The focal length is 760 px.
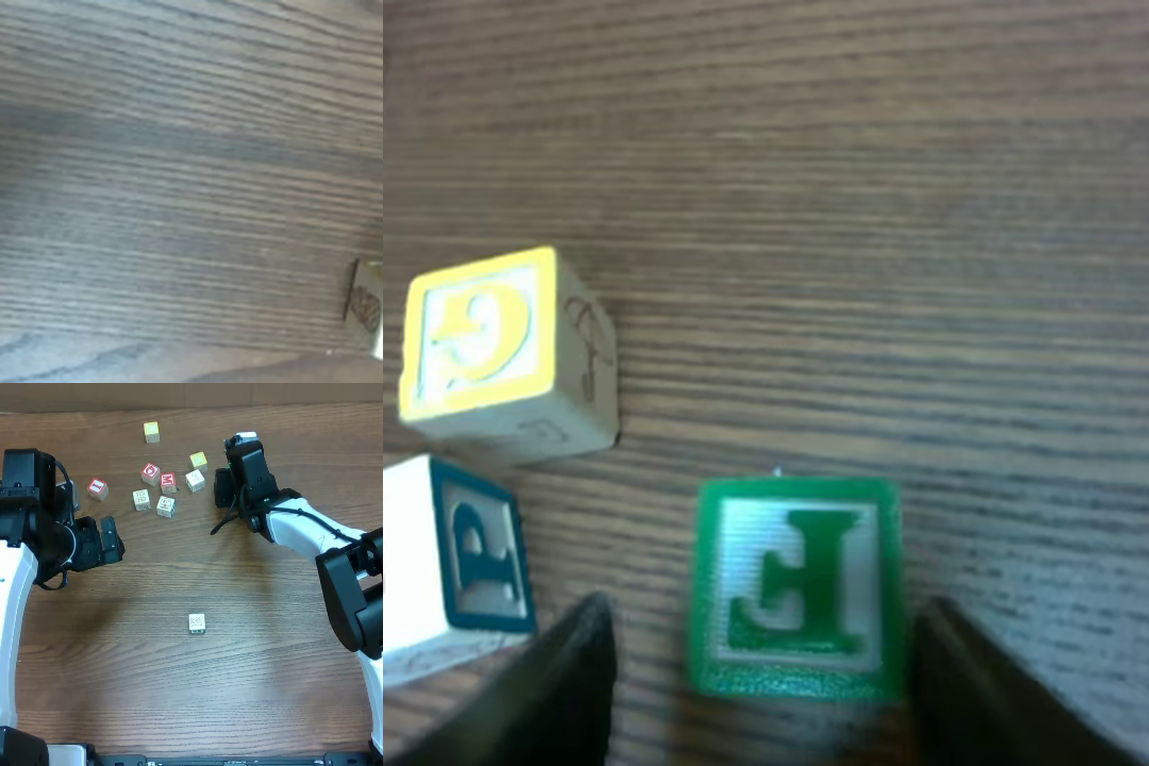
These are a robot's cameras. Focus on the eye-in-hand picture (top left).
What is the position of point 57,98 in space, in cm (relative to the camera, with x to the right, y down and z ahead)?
(-5.0, -3.4, 27.4)

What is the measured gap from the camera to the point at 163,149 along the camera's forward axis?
29.2 centimetres

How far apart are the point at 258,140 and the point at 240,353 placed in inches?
3.67

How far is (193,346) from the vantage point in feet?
1.059

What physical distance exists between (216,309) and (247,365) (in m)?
0.031

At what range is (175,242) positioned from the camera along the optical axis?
305mm

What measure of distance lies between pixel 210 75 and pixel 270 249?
0.079 metres

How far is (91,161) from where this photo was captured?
28.5cm

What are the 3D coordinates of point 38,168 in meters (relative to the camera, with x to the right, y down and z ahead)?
(-0.058, -0.009, 0.281)

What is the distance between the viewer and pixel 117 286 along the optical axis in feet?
1.000

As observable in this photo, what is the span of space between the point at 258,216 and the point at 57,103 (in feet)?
0.312

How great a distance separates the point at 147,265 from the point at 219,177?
45 mm

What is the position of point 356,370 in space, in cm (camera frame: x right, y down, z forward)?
(7.2, 7.8, 34.8)

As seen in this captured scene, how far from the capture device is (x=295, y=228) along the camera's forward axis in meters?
0.318

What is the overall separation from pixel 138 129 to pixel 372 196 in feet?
0.346

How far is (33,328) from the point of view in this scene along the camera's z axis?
0.987 feet

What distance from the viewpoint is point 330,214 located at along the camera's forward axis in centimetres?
32.0

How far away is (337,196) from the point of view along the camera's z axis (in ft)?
1.044
